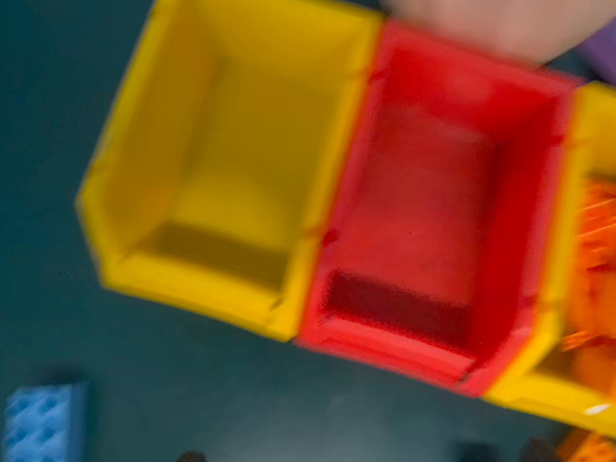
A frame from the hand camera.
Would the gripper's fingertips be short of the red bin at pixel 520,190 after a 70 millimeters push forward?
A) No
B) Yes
B

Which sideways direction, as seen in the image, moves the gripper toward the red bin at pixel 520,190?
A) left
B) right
B

